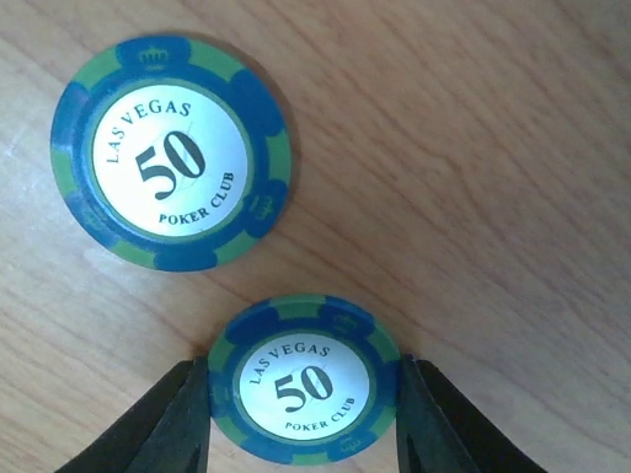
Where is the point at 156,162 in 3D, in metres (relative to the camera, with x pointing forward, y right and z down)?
(0.079, -0.026, -0.012)

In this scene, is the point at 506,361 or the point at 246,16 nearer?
the point at 246,16

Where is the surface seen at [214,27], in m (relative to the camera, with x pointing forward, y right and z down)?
(0.074, -0.016, -0.033)

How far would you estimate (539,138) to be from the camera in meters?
0.082

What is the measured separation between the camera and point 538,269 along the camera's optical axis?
9.1 centimetres

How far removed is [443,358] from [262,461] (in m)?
0.046

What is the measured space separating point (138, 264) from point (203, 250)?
1.2 cm

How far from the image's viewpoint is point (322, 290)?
92 mm

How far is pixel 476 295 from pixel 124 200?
0.066 m

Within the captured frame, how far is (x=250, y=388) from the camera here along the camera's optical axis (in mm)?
93

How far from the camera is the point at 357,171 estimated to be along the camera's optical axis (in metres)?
0.083

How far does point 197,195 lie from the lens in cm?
8.1

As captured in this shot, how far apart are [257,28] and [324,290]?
47 mm

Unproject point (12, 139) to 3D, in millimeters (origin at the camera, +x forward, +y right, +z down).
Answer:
(79, -52, -17)

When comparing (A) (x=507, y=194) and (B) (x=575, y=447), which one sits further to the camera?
(B) (x=575, y=447)

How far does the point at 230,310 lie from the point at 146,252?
1.9 centimetres

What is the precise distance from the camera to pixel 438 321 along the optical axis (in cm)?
9.5

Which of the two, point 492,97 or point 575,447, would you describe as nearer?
point 492,97

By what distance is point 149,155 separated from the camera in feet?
0.256

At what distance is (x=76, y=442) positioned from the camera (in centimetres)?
10.4

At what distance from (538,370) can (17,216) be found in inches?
4.11
